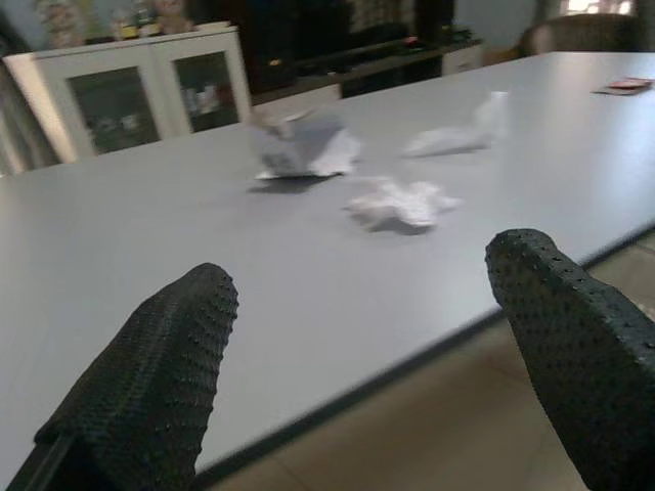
What depth does the camera see the surface at (289, 355) at? Use a full sentence. -> Relative to the camera, the surface at (289, 355) sits at a depth of 23.8 cm.
Estimate the distance between the camera and the surface at (258, 138). Use a full sentence. -> The depth of the surface at (258, 138) is 45.4 cm.
Range to the surface at (202, 415)? Use a full sentence. -> In this image, the depth of the surface at (202, 415) is roughly 7.8 cm.
Depth ordering question: the surface at (169, 417) in front of the surface at (294, 388) relative to the camera? Reply YES or NO. -> YES
What is the distance between the camera and the surface at (641, 358)? Use a full sentence. -> The distance from the camera to the surface at (641, 358) is 5.7 cm.
